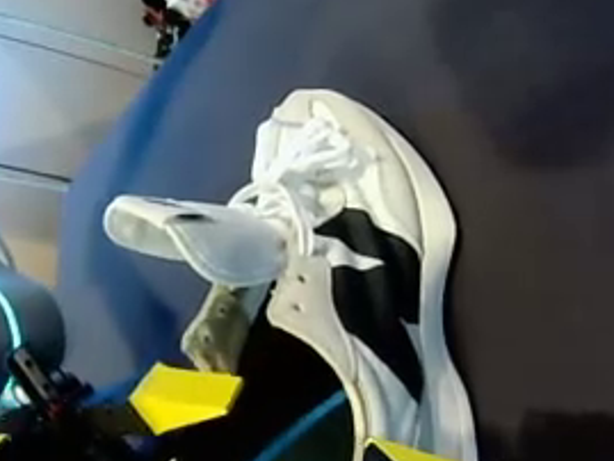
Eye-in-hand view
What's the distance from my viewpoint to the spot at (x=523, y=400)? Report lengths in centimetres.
21.0
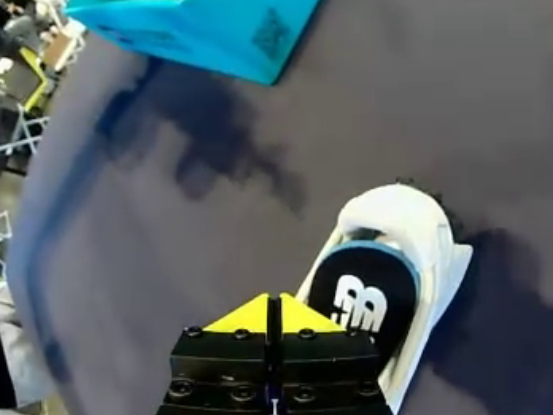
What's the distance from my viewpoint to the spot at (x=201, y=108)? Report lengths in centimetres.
36.9
